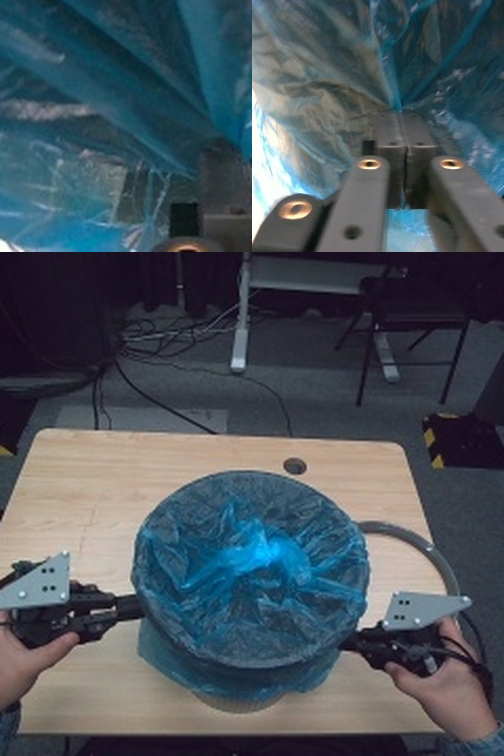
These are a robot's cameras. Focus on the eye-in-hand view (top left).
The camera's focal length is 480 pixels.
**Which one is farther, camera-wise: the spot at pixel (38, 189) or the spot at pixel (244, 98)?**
The spot at pixel (38, 189)

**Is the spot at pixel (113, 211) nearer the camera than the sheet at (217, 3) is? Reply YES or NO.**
NO

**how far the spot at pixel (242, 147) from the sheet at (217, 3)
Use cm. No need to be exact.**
4 centimetres

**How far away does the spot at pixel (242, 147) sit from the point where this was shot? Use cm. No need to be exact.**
11 centimetres

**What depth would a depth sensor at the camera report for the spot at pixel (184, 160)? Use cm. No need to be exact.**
13 centimetres

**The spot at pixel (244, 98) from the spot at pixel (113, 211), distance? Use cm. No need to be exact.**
6 centimetres

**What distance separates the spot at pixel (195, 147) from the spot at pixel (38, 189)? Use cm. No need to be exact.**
5 centimetres

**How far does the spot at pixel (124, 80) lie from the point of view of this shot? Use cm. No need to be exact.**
13 centimetres

